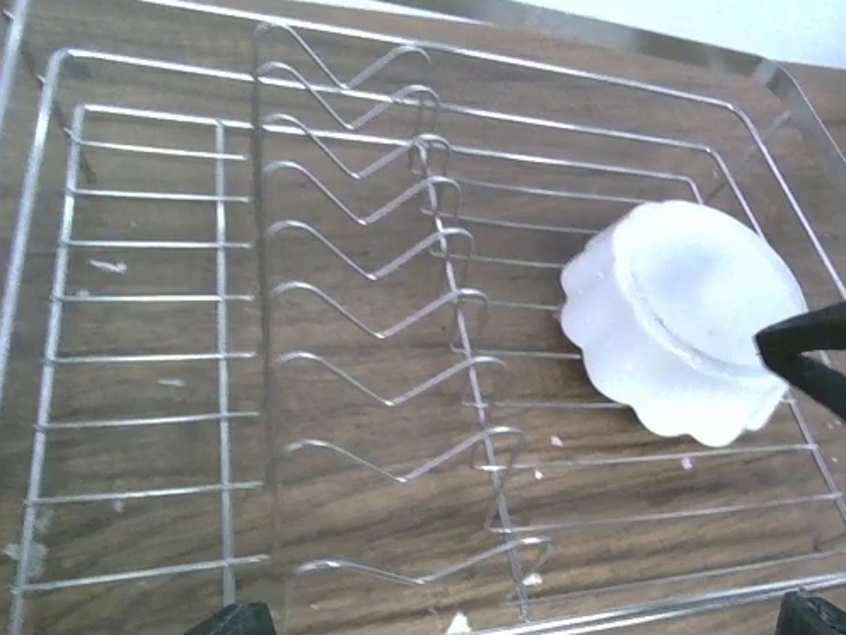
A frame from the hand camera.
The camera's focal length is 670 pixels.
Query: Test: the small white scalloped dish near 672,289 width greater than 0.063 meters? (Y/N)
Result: Y.
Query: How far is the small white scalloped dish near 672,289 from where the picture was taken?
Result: Roughly 332 millimeters from the viewpoint.
